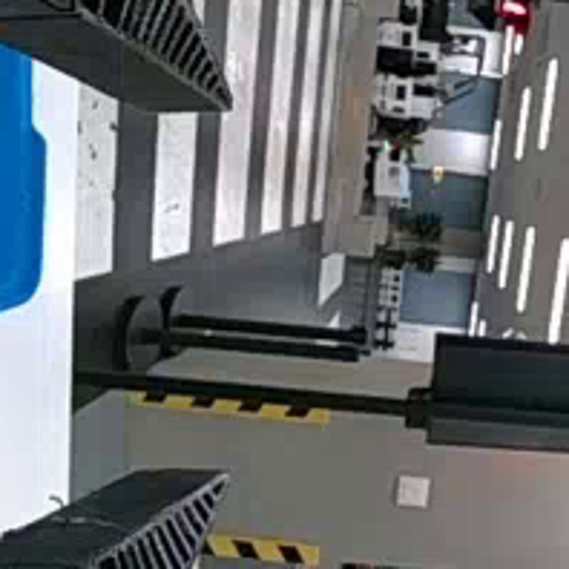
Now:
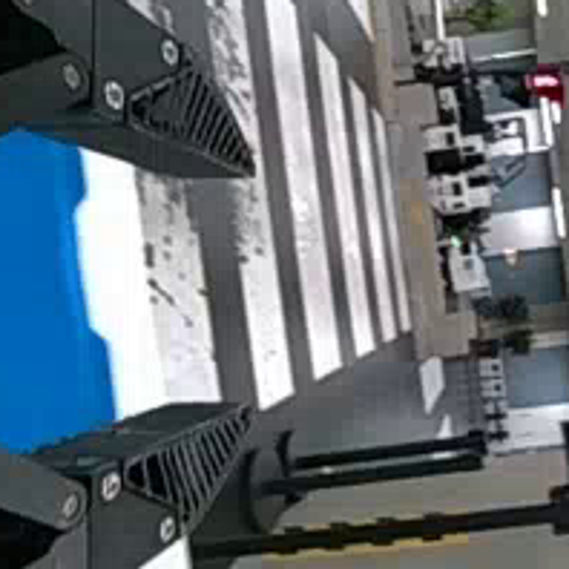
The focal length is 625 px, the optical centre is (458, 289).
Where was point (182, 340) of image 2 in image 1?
[85, 171]
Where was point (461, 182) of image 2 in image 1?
[406, 87]
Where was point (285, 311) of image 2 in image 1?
[197, 169]
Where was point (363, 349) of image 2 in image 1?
[269, 227]
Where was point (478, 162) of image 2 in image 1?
[429, 71]
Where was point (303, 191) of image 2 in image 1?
[241, 51]
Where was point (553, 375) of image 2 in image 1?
[450, 298]
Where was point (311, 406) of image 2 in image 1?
[204, 269]
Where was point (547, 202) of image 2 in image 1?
[486, 131]
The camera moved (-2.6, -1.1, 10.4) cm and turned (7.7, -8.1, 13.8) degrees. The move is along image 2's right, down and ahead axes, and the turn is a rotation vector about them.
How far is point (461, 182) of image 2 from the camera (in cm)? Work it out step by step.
Same point in image 1: (406, 87)
Lens distortion: small
With the camera's turn undone = (406, 87) rotated by (-7.7, 8.1, -13.8) degrees = (459, 184)
Shift in x = 459 - 461 = -2 px, too small to triangulate
Estimated depth ≈ 732.6 cm
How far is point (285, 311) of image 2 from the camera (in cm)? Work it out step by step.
Same point in image 1: (197, 169)
Lens distortion: small
With the camera's turn undone = (197, 169) rotated by (-7.7, 8.1, -13.8) degrees = (287, 309)
Shift in x = 287 - 285 = 2 px, too small to triangulate
Estimated depth ≈ 284.7 cm
